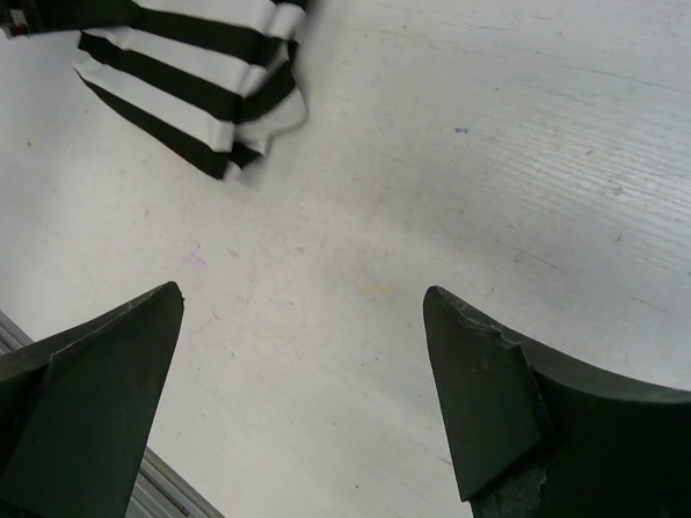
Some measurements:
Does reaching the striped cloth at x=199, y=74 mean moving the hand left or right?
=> left
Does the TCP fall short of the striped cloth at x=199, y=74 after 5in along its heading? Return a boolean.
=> true
